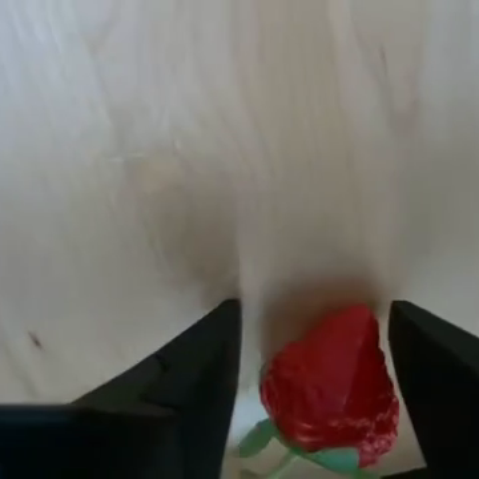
(1) To steer the gripper away from the green leaf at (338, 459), which vertical direction in the image is correct?
Solution: Up
(2) If we moved the red strawberry-like fruit at (330, 401) instead of the camera, which way sideways would it need to go to be horizontally centred in the photo?
Solution: Left
(3) The red strawberry-like fruit at (330, 401) needs to end up where the green leaf at (338, 459) is; how far left/right, up/down and forward/back should it go by the camera's axes? Answer in inches.
Solution: 0.1 inches to the right, 0.6 inches down, 0.2 inches forward
